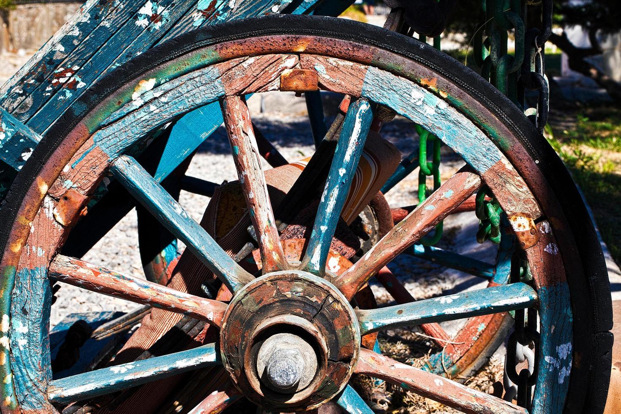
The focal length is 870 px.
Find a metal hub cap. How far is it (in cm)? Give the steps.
Location: (289, 340)
Opposite edges: (273, 273), (306, 408)
Span in the image = √((306 - 273)² + (408 - 273)²) = 139 px
True span ≈ 18.8 cm
Distance = focal length × true span / span in the image = 870 × 18.8 / 139 = 117.7 cm
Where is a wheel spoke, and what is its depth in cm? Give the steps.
Location: (134, 289)
Opposite edges: (50, 265), (223, 314)
Span in the image = √((223 - 50)² + (314 - 265)²) = 180 px
True span ≈ 24.7 cm
Distance = focal length × true span / span in the image = 870 × 24.7 / 180 = 119.4 cm
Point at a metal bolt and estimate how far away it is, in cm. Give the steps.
Location: (286, 362)
Opposite edges: (258, 351), (314, 374)
Span in the image = √((314 - 258)² + (374 - 351)²) = 61 px
True span ≈ 8.0 cm
Distance = focal length × true span / span in the image = 870 × 8.0 / 61 = 114.1 cm
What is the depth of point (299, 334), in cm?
117.3
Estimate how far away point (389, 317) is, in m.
1.192
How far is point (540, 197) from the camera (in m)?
1.114
